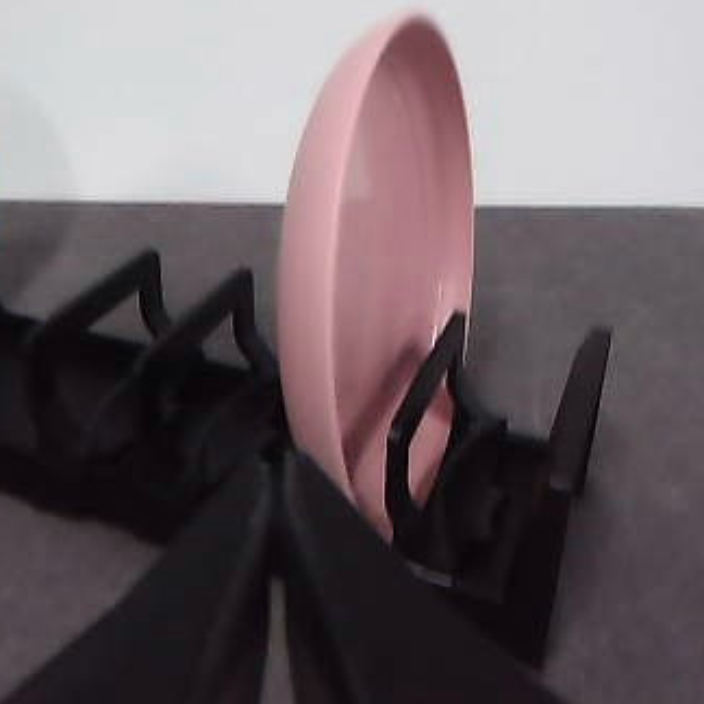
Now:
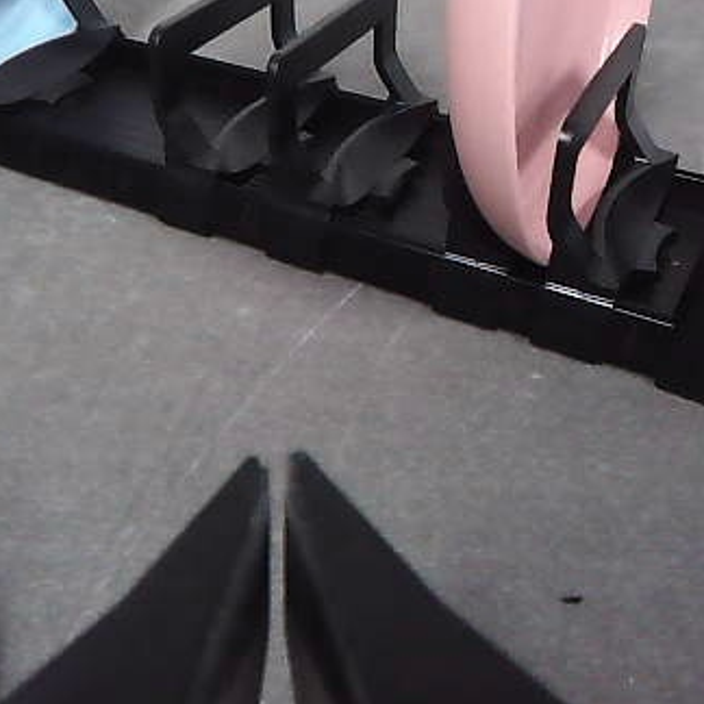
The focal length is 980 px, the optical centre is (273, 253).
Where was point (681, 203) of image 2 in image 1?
[515, 460]
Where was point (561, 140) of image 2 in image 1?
[390, 437]
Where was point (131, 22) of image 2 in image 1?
[11, 287]
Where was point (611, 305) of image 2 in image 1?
[449, 584]
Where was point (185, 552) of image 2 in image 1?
on the gripper
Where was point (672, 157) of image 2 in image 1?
[500, 422]
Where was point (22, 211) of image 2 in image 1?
out of view
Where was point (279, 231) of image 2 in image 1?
[147, 515]
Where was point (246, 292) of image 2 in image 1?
[116, 581]
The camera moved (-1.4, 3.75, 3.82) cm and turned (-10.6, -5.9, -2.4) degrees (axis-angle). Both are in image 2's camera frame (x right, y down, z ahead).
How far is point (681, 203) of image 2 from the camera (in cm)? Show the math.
Same point in image 1: (515, 460)
Lens distortion: small
Corrected for the turn = (515, 460) rotated by (10.6, 5.9, 2.4) degrees = (613, 291)
Shift in y = 291 − 203 = 88 px
Pixels from centre = 291 − 253 = 38 px
Depth = (focal length × move down − pixels from centre × move ahead) / shift = (980 × 3.75 − 38 × 3.82) / 88 = (3675 − 145.16) / 88 = 3529.84 / 88 = 40.1 cm
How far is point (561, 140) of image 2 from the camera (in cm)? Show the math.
Same point in image 1: (390, 437)
Lens distortion: small
Corrected for the turn = (390, 437) rotated by (10.6, 5.9, 2.4) degrees = (487, 262)
Shift in y = 262 − 140 = 122 px
Pixels from centre = 262 − 253 = 9 px
Depth = (focal length × move down − pixels from centre × move ahead) / shift = (980 × 3.75 − 9 × 3.82) / 122 = (3675 − 34.38) / 122 = 3640.62 / 122 = 29.8 cm
